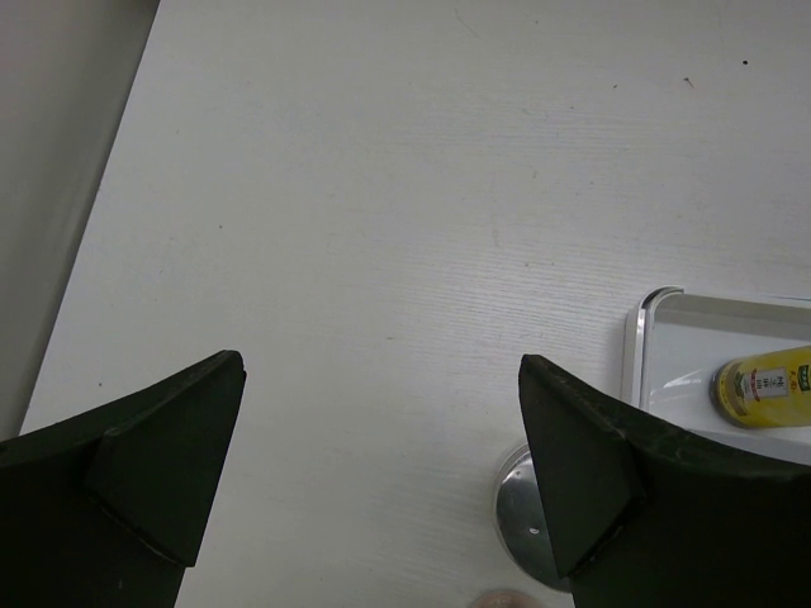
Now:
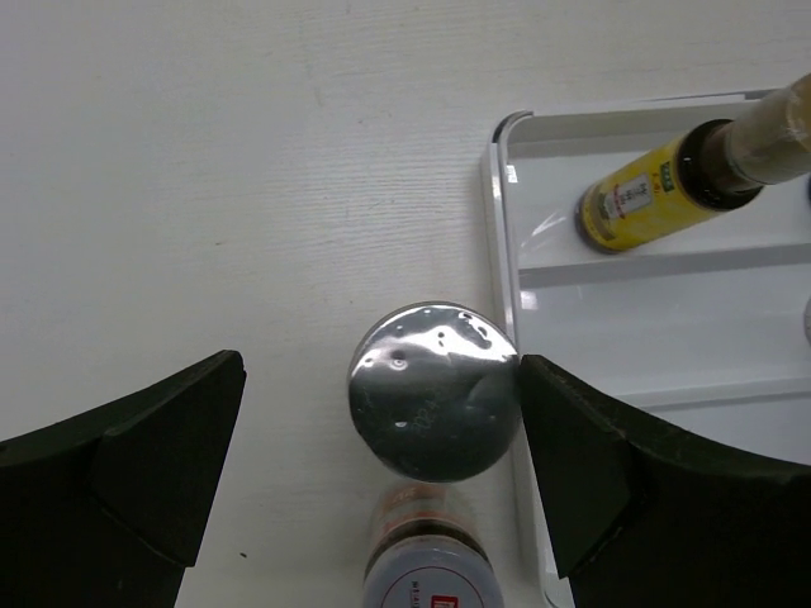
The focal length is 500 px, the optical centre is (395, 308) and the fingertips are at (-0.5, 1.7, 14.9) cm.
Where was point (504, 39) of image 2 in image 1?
[666, 219]
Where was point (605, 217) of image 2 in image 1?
[739, 394]
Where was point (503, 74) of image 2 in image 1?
[661, 247]
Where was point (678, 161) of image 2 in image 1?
out of view
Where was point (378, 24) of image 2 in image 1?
[557, 190]
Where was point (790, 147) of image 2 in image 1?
out of view
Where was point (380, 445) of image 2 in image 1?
[513, 543]
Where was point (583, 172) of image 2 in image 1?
[724, 346]
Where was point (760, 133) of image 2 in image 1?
out of view
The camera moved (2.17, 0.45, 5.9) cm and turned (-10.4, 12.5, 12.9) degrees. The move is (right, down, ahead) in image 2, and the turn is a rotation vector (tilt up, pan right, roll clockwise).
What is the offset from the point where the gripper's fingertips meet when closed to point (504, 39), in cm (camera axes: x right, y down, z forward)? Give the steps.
In image 1: (666, 219)
Lens distortion: small
Without the rotation = (666, 219) rotated by (10.4, -12.5, -12.9) degrees = (515, 87)
Parallax in y = 87 − 39 = 48 px
Pixels from centre = 87 − 308 = -221 px
Depth = (focal length × move down − pixels from centre × move ahead) / parallax = (500 × 0.45 − (-221) × 5.9) / 48 = (225 − (-1303.9)) / 48 = 1528.9 / 48 = 31.9 cm
Right of the camera ≈ 7.0 cm
Down from the camera ≈ -17.4 cm
Offset = (right, down, depth) − fingertips = (7.0, -17.4, 31.9) − (-0.5, 1.7, 14.9) = (7.5, -19.1, 17.0) cm
If I closed now, would that point be between the fingertips? no
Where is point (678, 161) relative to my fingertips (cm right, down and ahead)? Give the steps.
In image 1: out of view, so can't triangulate
Estimated depth ≈ 19.7 cm
Right of the camera ≈ 11.3 cm
Down from the camera ≈ -5.9 cm
Offset = (right, down, depth) − fingertips = (11.3, -5.9, 19.7) − (-0.5, 1.7, 14.9) = (11.8, -7.6, 4.8) cm
If I closed now, would that point be between the fingertips? no
